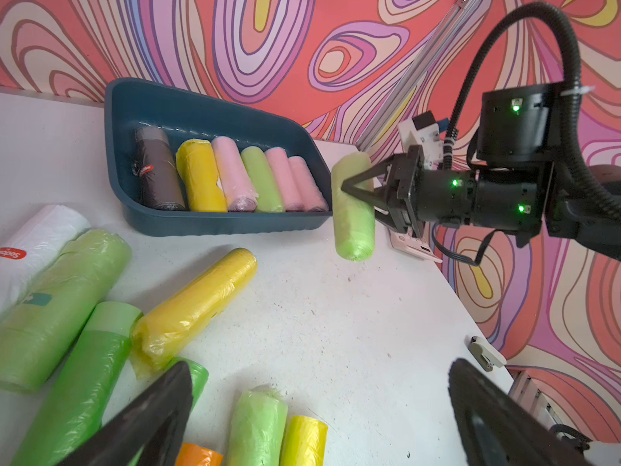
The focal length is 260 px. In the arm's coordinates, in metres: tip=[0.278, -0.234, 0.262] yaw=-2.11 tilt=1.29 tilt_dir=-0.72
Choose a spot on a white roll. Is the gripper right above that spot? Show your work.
White roll: at (24, 258)
Going straight down, the gripper lands at: (191, 448)
Gap right in the picture: about -0.184 m
Gap up in the picture: about 0.117 m
Picture right, in the arm's axes = (cos(yaw), sin(yaw)) = (cos(-2.11), sin(-2.11)) = (-0.513, -0.858)
Picture up, in the arm's axes = (-sin(yaw), cos(yaw)) = (0.858, -0.513)
Move = gap right * picture right + gap up * picture up = -0.184 * (-0.513, -0.858) + 0.117 * (0.858, -0.513) = (0.195, 0.098) m
Goal = tip + move = (0.278, -0.234) + (0.195, 0.098) = (0.473, -0.136) m
Length of the move = sqrt(0.195^2 + 0.098^2) = 0.218 m
Lined up (within 0.02 m)? 0.218 >= 0.02, so no
